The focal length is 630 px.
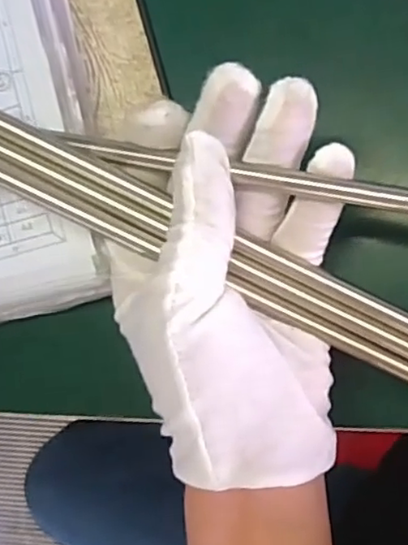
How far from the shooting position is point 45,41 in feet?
0.854

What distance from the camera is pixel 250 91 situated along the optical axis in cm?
20.3

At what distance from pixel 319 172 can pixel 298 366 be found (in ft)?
0.214

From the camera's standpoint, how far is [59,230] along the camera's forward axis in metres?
0.257

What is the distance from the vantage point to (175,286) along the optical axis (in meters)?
0.201

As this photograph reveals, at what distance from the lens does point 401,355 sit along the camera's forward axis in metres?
0.222

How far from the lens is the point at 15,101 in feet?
0.858

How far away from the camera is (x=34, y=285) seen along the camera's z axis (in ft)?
0.877

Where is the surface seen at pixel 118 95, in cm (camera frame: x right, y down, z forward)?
(-3.3, -7.1, 27.8)

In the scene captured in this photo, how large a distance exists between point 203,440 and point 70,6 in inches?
7.36

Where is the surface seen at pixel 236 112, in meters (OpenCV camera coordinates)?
(0.012, -0.049, 0.206)

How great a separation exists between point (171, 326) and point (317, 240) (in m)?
0.062

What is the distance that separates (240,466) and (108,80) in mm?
168

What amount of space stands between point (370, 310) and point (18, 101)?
15.4 cm

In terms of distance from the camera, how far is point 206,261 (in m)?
0.207

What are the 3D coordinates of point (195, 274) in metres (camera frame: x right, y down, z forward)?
(-0.002, 0.001, 0.204)

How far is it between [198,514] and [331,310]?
8.9cm

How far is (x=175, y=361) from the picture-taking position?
19.7cm
